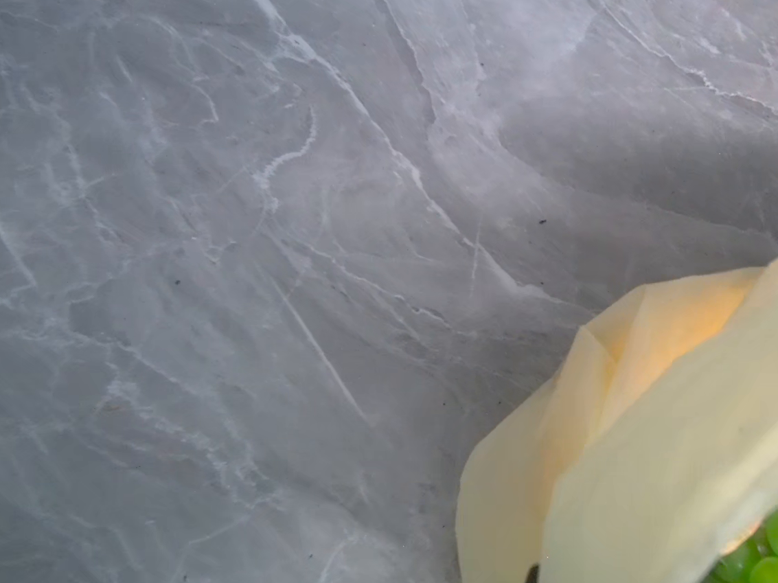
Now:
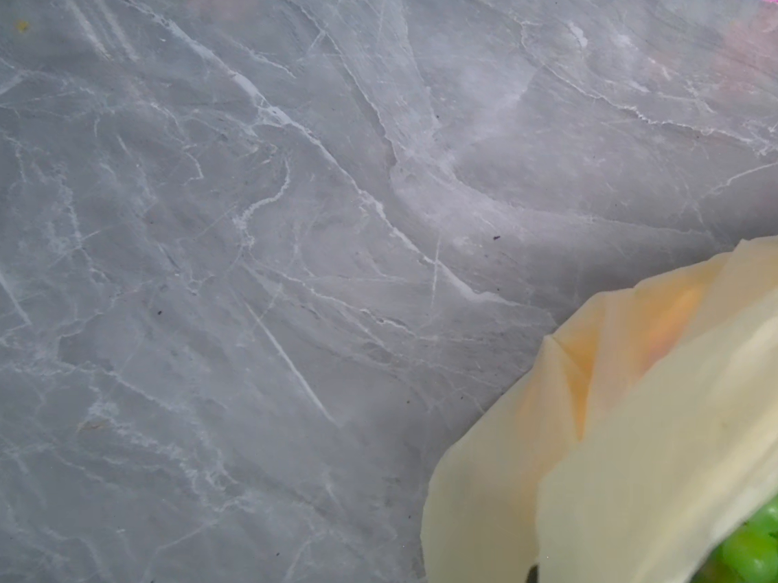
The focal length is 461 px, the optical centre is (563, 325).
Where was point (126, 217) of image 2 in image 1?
[133, 162]
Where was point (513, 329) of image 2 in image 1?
[556, 331]
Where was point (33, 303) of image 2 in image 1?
[37, 259]
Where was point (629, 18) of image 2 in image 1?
out of view
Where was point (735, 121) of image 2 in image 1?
out of view
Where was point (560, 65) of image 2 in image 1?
[622, 10]
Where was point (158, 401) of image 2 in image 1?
[182, 383]
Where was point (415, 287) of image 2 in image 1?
[454, 273]
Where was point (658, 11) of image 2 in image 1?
out of view
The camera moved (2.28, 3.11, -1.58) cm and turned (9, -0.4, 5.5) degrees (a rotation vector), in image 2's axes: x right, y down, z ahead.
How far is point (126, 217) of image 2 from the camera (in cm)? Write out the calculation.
Same point in image 1: (133, 162)
Lens distortion: small, but non-square pixels can throw off triangulation
Depth ≈ 20.9 cm
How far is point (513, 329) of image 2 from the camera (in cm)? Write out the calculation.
Same point in image 1: (556, 331)
Lens distortion: small
With the camera's turn undone = (556, 331) rotated by (-9, 0.4, -5.5) degrees = (563, 405)
Disparity in y = 405 - 329 = 76 px
Pixels from centre = 405 - 325 = 80 px
Depth = (focal length * move down - pixels from centre * move ahead) / disparity = (461 * 3.11 - 80 * (-1.58)) / 76 = (1433.71 - (-126.4)) / 76 = 1560.11 / 76 = 20.5 cm
